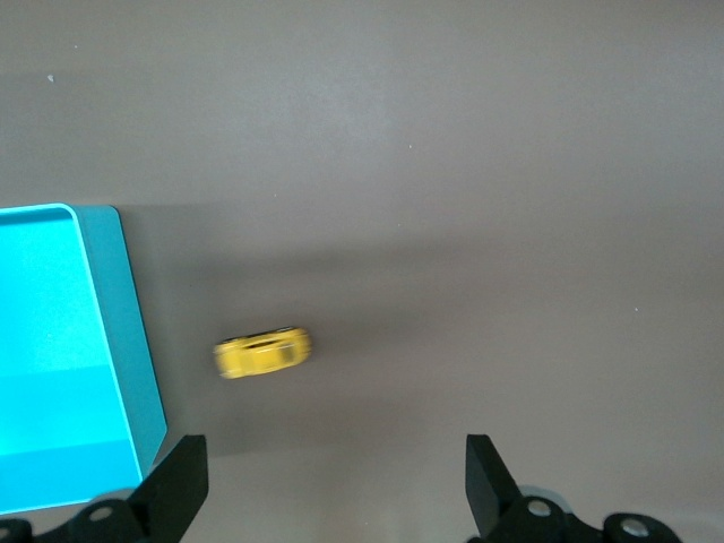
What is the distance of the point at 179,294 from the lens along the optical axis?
0.533m

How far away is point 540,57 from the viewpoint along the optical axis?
49.6 centimetres

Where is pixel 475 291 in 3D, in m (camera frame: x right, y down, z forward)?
(0.140, 0.019, 0.559)

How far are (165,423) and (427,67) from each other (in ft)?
1.801

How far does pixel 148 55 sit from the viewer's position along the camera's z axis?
46.8 centimetres

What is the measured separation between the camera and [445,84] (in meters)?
0.496

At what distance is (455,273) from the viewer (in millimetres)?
551

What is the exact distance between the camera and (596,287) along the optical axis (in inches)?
22.41

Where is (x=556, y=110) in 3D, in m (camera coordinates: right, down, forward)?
(0.224, -0.195, 0.511)

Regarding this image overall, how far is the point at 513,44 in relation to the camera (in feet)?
1.610

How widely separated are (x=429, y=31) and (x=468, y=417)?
0.487m

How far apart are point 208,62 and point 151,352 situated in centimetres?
35.1

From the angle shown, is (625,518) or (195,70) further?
(195,70)

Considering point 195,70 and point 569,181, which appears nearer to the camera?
point 195,70

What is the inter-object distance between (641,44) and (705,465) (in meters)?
0.602

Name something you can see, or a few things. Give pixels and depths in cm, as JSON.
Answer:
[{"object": "tray", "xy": [127, 351], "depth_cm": 48.1}]

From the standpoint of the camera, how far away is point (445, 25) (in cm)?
48.1

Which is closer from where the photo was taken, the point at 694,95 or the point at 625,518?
the point at 625,518
